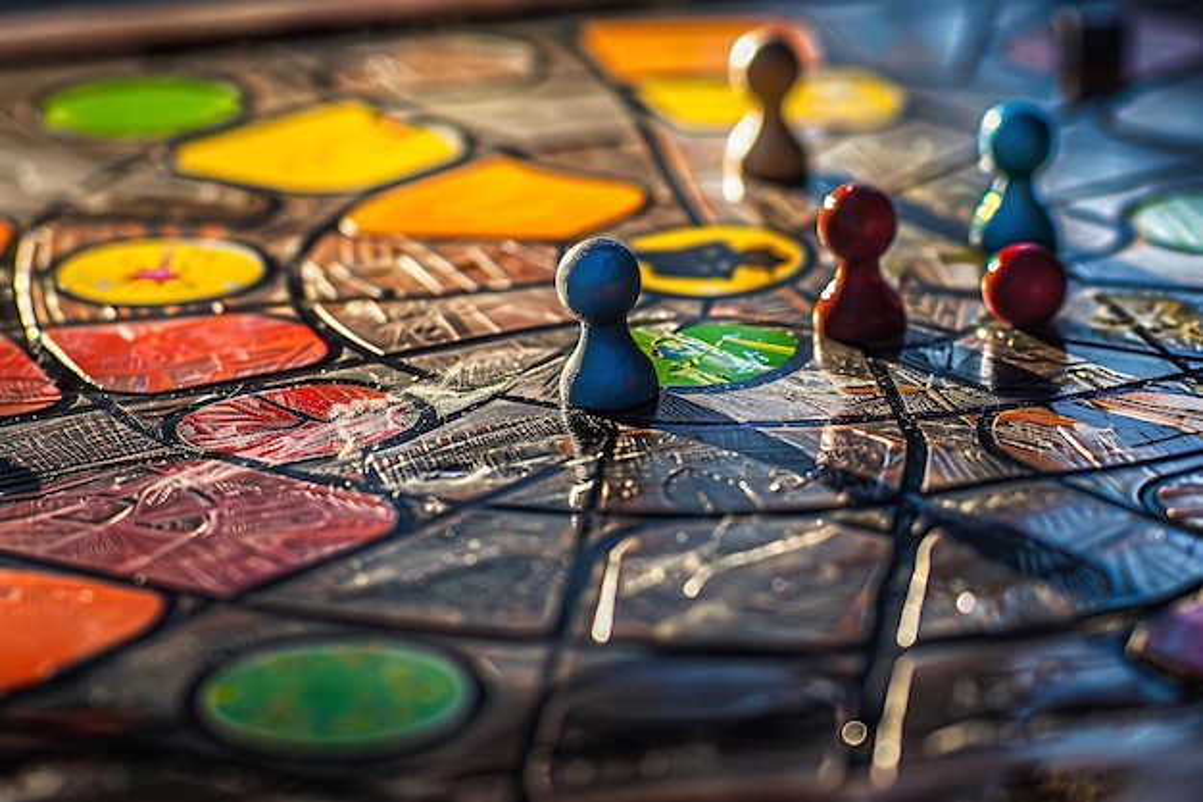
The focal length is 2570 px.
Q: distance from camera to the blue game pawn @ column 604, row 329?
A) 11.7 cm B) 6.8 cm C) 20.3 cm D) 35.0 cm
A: D
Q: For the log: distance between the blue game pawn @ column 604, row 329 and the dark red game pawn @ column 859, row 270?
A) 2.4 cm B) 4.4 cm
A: B
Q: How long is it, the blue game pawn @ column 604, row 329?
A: 2.3 cm.
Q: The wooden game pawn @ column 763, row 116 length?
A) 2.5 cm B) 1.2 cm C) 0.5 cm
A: A
